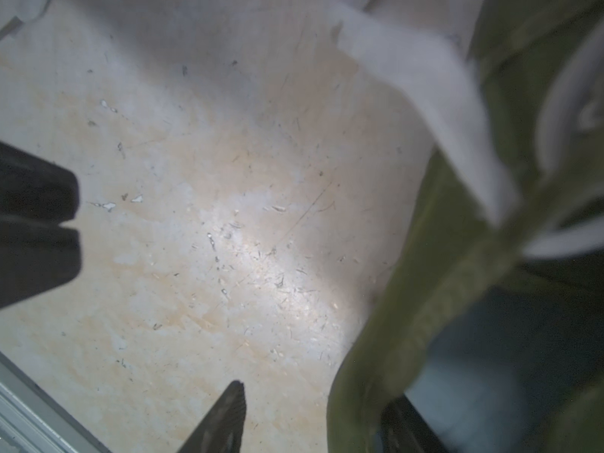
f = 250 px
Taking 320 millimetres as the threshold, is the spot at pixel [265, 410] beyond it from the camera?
No.
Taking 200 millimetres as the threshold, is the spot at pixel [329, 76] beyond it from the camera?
No.
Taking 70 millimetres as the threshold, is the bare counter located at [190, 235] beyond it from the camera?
Yes.
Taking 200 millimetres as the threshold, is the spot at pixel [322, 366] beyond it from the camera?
No.
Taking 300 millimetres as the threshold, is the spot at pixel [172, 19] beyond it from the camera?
No.
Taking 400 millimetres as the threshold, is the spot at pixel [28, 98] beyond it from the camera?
No.
